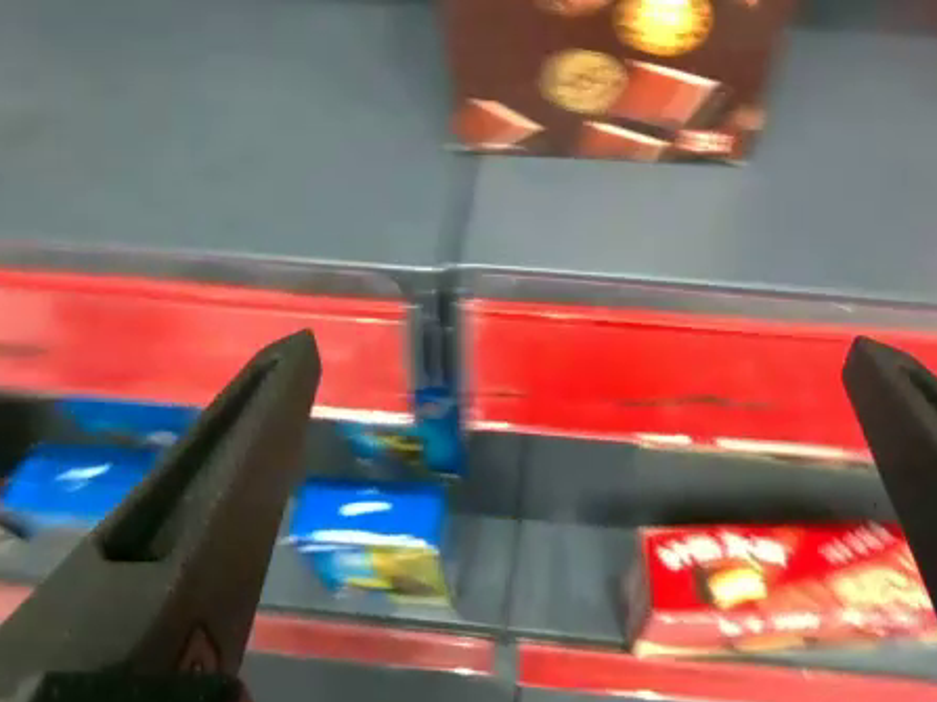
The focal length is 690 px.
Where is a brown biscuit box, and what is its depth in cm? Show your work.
Pixel: (608, 80)
Endpoints: (455, 81), (764, 81)
Span in the image = 764 - 455 = 309 px
Real span ≈ 8.9 cm
Distance = focal length × real span / span in the image = 690 × 8.9 / 309 = 19.9 cm
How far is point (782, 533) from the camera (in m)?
0.458
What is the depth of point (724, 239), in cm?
20.1
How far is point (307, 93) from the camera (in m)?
0.240
